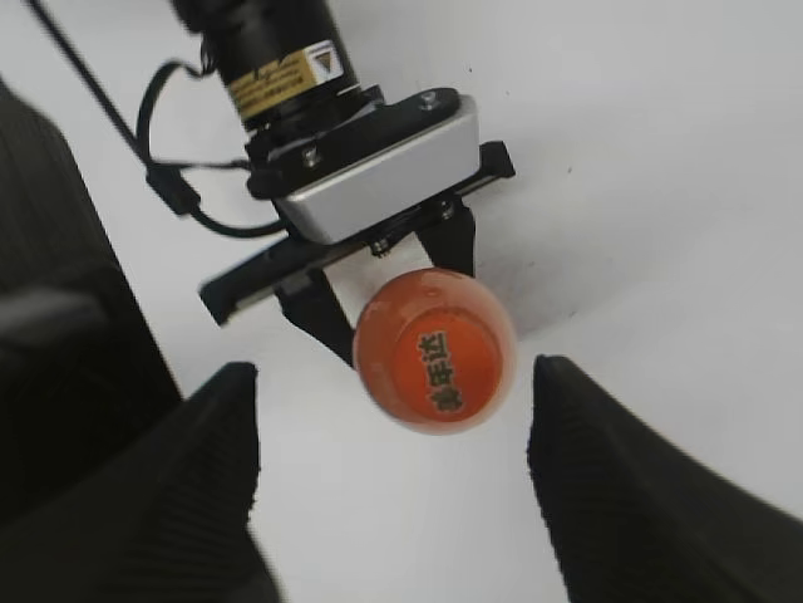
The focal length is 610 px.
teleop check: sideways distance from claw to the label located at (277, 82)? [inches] left by 1.8
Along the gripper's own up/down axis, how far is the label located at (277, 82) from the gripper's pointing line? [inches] up by 1.6
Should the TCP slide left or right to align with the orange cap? right
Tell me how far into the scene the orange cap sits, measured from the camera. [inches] 6.5
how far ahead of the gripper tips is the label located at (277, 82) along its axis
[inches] 6.5
